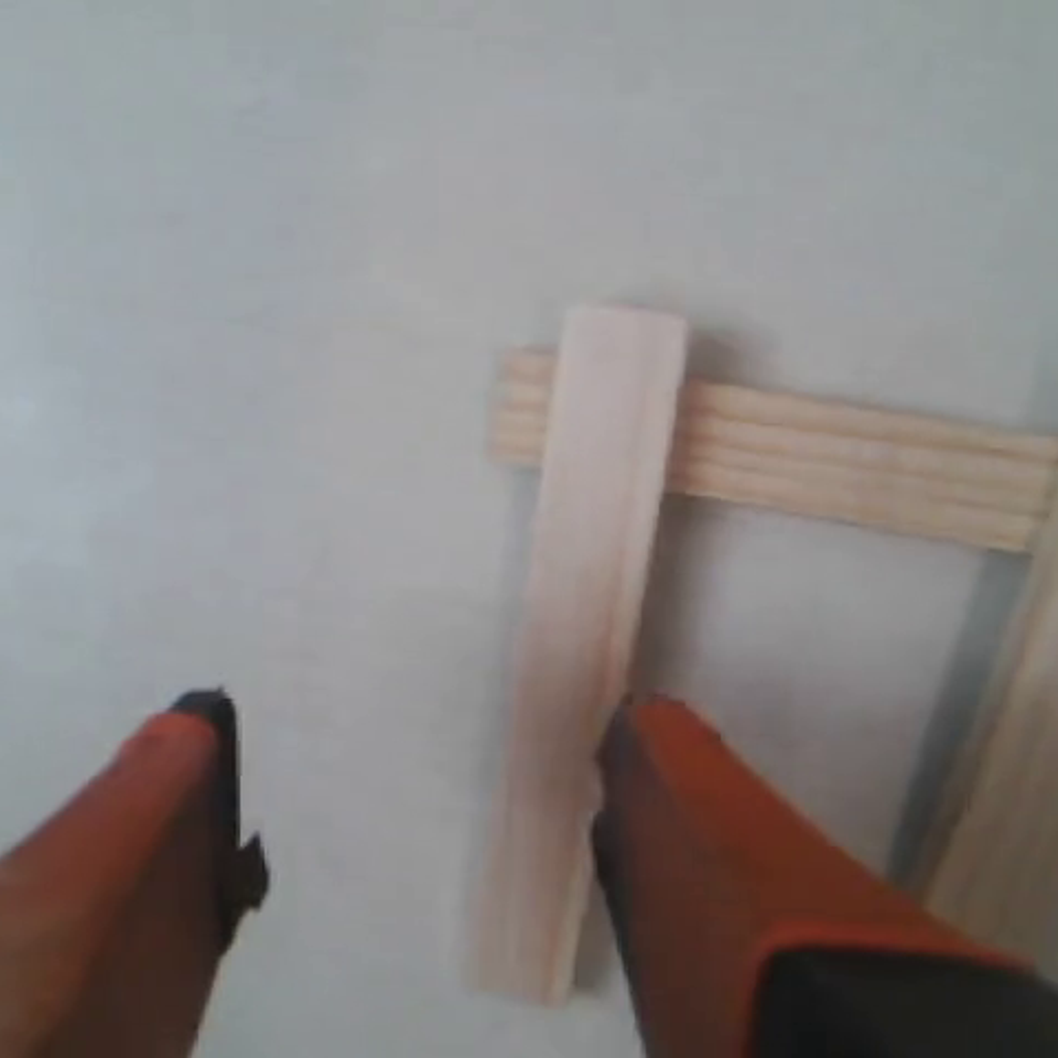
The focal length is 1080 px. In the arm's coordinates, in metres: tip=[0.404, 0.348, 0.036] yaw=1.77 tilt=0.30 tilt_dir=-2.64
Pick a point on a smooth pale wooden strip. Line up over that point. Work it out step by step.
Smooth pale wooden strip: at (622, 353)
Spot straight below the gripper: (455, 670)
Gap right in the image ~ 0.023 m
Gap up in the image ~ 0.048 m
Image right, in the arm's axes = (cos(yaw), sin(yaw)) = (cos(1.77), sin(1.77)) = (-0.198, 0.980)
Image up, in the arm's axes = (-sin(yaw), cos(yaw)) = (-0.980, -0.198)
Move = gap right * image right + gap up * image up = 0.023 * (-0.198, 0.980) + 0.048 * (-0.980, -0.198) = (-0.052, 0.013) m
Target = tip + move = (0.404, 0.348) + (-0.052, 0.013) = (0.352, 0.361) m
Distance to move = sqrt((-0.052)**2 + 0.013**2) = 0.054 m
Lined up already (within 0.02 m)? 0.054 >= 0.02, so no
